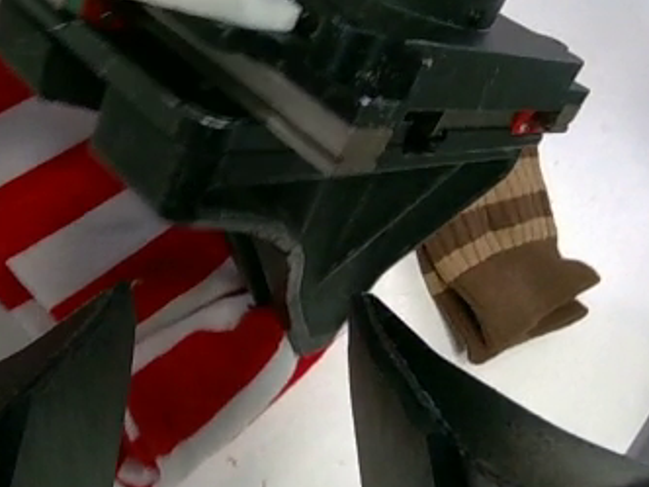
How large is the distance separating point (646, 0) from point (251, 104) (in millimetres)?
378

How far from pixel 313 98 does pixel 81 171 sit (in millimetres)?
110

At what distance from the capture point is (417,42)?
98 millimetres

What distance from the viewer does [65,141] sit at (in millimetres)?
184

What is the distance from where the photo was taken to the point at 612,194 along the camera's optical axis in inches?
14.33

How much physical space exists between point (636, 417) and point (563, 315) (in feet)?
0.28

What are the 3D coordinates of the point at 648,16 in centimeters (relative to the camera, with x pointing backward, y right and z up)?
(-41.2, 17.1, 12.0)

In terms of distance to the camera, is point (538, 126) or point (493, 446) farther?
point (538, 126)

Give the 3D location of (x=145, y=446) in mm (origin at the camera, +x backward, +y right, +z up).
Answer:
(-178, -42, -47)

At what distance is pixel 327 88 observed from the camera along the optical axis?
9.0 centimetres

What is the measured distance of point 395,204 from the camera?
165 mm

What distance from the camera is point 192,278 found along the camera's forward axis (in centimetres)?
19.7

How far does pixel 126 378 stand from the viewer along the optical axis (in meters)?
0.14

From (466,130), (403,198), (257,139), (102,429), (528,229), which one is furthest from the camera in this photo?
(528,229)

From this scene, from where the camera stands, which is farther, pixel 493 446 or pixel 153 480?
pixel 153 480

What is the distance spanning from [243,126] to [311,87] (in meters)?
0.01

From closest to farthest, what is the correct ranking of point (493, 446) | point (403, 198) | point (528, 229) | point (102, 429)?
point (493, 446) < point (102, 429) < point (403, 198) < point (528, 229)

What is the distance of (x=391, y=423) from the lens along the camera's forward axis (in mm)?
98

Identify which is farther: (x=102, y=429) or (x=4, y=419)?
(x=102, y=429)

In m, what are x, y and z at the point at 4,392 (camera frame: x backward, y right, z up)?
(-0.091, -0.039, -0.018)

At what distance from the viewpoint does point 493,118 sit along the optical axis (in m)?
0.15

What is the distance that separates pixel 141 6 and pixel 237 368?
4.26 inches

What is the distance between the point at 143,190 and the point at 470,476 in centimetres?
5.8
